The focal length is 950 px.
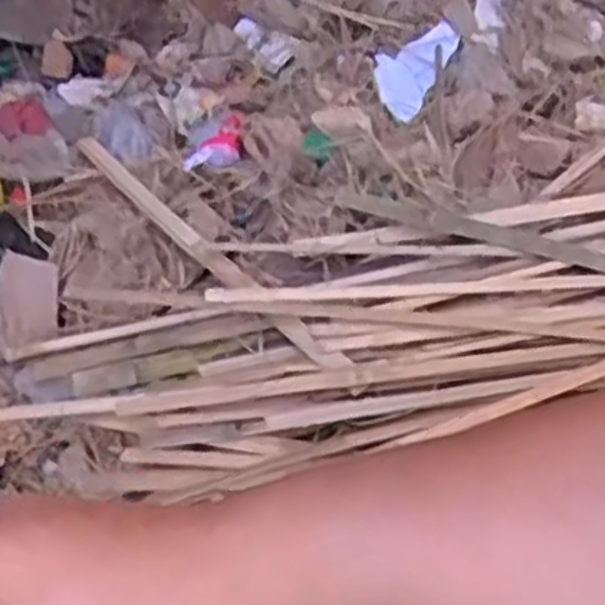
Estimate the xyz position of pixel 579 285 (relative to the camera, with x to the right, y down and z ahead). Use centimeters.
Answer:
(26.9, -1.7, 91.0)

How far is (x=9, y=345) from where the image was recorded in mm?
999

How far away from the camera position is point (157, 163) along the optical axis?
45.09 inches

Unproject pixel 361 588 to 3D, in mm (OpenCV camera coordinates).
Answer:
(20, 98, 323)

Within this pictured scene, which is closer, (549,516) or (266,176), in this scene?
(549,516)

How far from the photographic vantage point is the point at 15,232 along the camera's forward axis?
112.3cm

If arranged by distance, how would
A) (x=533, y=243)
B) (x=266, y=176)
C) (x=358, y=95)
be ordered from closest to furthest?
(x=533, y=243), (x=266, y=176), (x=358, y=95)

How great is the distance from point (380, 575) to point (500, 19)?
1081mm

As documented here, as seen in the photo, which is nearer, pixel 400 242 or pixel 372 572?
pixel 372 572

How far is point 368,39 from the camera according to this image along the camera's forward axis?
1281mm

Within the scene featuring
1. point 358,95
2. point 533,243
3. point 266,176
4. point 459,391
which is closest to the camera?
point 459,391

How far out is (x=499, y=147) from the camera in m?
1.090

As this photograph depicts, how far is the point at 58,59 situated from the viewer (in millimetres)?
1313

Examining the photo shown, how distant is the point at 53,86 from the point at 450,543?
1.101 meters

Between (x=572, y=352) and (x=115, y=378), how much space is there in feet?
1.459

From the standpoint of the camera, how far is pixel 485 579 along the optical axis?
12.41 inches

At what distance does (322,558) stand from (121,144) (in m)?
0.923

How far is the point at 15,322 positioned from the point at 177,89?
38.9 cm

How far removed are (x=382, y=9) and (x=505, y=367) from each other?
2.230 ft

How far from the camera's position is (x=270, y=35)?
131.6 centimetres

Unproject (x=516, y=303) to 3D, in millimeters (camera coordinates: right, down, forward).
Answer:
(205, 2, 902)

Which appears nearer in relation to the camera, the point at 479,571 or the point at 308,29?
the point at 479,571

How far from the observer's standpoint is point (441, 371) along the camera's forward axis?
0.856m
